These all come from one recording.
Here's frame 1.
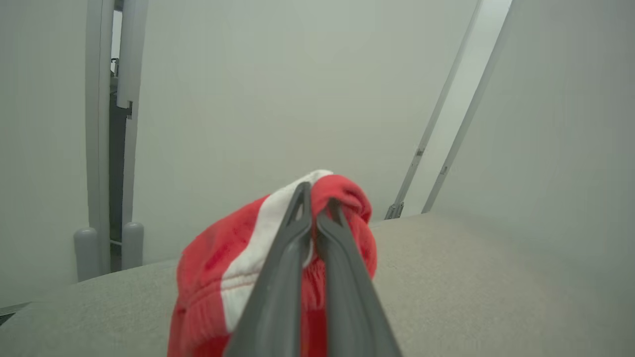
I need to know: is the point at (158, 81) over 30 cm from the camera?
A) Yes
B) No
A) Yes

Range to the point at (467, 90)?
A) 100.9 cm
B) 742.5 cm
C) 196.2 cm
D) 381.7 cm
A) 100.9 cm

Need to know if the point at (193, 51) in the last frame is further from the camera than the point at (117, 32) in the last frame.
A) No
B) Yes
B) Yes

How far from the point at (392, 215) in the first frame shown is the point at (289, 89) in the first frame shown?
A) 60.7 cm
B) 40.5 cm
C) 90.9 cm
C) 90.9 cm

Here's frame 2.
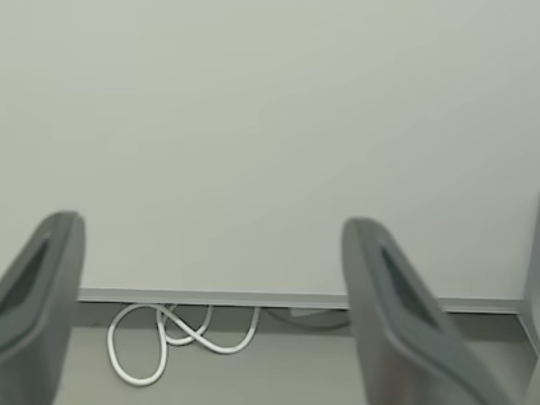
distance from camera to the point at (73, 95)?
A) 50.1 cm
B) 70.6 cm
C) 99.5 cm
B) 70.6 cm

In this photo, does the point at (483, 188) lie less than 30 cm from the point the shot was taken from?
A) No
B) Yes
A) No

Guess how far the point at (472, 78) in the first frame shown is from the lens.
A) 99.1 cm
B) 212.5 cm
A) 99.1 cm

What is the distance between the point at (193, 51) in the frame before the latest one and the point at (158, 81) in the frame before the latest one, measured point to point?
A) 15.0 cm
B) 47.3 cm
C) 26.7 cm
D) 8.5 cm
D) 8.5 cm

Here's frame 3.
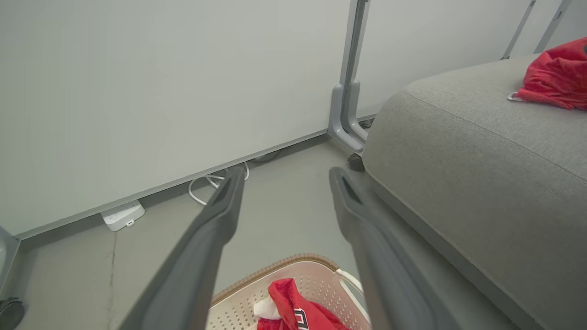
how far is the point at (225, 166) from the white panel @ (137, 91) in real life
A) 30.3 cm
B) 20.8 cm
A) 30.3 cm

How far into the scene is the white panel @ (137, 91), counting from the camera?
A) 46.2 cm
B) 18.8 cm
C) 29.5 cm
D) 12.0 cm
A) 46.2 cm

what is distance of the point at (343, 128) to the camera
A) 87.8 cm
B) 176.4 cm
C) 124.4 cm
A) 87.8 cm

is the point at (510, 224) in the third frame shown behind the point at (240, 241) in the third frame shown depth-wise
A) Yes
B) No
B) No

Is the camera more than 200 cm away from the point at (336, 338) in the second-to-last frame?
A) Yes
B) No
B) No

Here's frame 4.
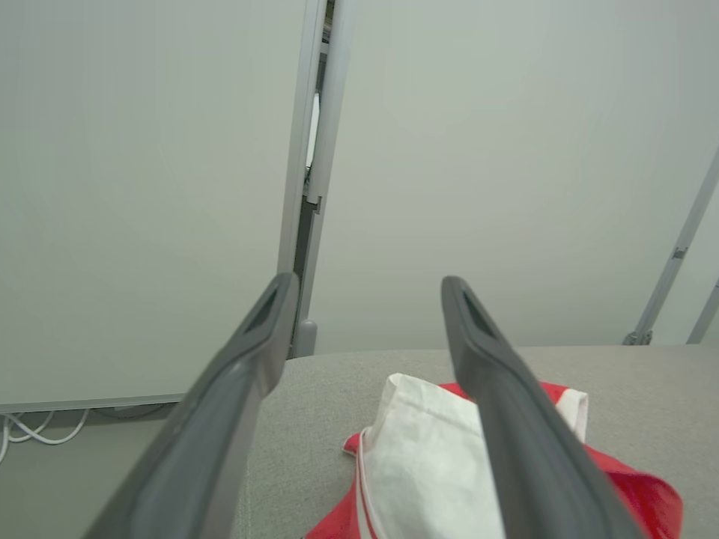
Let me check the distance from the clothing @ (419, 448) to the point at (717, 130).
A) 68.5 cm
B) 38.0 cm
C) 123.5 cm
C) 123.5 cm

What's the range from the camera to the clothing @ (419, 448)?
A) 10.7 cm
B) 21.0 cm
B) 21.0 cm

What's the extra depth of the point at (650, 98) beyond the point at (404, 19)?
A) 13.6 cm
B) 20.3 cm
B) 20.3 cm

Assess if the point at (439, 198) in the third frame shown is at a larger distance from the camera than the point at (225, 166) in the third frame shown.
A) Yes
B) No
B) No

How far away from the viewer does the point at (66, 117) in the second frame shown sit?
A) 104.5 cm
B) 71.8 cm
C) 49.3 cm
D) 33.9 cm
B) 71.8 cm

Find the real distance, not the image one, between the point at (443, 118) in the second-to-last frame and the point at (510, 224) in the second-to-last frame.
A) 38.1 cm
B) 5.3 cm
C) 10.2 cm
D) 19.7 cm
D) 19.7 cm

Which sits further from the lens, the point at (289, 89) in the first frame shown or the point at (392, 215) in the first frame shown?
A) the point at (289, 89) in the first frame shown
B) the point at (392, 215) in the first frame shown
B) the point at (392, 215) in the first frame shown

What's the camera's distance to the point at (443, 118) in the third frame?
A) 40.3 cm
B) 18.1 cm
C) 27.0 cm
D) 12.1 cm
A) 40.3 cm

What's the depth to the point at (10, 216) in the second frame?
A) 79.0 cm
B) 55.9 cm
A) 79.0 cm

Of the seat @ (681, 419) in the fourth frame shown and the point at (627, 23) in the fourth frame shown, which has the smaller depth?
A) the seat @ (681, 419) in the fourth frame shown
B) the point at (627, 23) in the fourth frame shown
A) the seat @ (681, 419) in the fourth frame shown

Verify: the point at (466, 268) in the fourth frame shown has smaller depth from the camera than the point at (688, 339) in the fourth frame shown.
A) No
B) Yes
B) Yes

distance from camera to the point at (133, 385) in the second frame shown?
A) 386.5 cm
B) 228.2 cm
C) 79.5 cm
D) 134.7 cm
C) 79.5 cm

